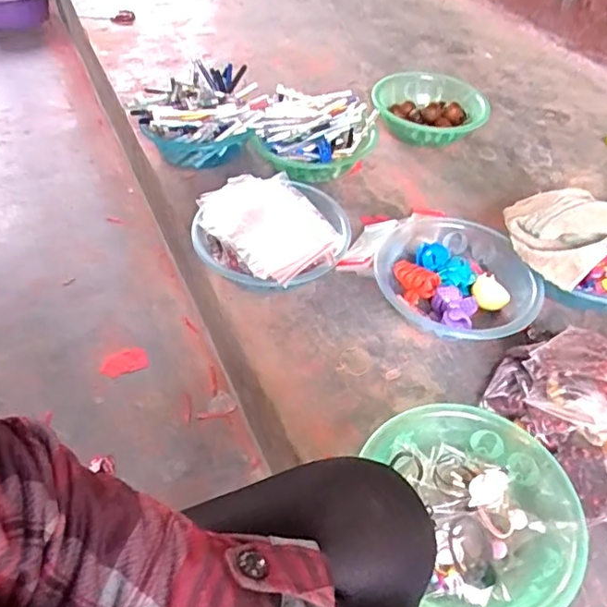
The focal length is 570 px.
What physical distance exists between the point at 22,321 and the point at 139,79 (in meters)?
0.588

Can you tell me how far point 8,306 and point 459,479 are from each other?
0.871m

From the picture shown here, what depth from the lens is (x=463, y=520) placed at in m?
0.613

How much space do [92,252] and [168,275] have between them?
0.670ft

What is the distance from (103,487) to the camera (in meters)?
0.316

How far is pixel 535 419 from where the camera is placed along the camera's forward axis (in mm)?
683

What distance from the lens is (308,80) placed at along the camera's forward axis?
52.12 inches

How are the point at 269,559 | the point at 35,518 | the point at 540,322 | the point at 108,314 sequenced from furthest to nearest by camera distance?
the point at 108,314 > the point at 540,322 > the point at 269,559 > the point at 35,518

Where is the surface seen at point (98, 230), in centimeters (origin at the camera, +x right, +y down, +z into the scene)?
(-44.2, -15.7, 121.8)

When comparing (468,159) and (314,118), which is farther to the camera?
(468,159)

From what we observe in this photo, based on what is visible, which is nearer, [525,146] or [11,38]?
[525,146]

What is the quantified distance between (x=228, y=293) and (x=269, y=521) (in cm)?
49.8

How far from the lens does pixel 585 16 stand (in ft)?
4.606

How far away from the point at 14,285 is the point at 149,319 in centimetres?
28.1

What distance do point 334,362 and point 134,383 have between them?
1.281 feet

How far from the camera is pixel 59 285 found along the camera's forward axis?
1101 millimetres

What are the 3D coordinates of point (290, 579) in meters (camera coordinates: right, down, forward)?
(-0.007, 0.157, 0.321)

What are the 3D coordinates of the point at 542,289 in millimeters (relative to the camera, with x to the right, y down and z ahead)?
(334, -19, 790)

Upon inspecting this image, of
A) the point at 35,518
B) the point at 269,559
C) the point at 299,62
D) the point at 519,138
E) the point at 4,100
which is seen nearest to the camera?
the point at 35,518

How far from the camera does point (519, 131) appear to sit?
1.202 m

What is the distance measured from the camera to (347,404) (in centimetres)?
74.2

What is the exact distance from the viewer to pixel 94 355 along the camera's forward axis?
3.320 feet

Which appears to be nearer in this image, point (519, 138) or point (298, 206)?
point (298, 206)
